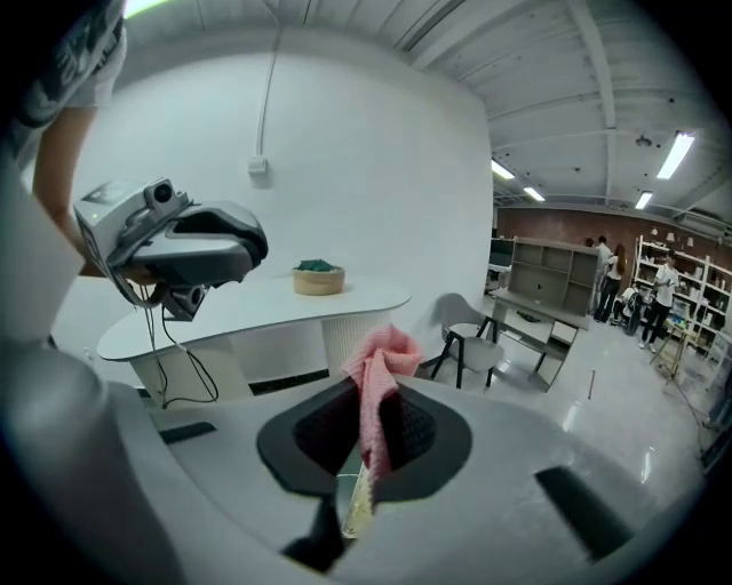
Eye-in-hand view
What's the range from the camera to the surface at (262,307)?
About 49.4 cm.
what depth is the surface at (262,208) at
It's roughly 74.0 cm from the lens.
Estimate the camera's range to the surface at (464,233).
Its depth is about 134.6 cm.
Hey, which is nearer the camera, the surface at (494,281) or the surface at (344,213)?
The nearer one is the surface at (344,213).
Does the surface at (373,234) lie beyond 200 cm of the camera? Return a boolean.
False
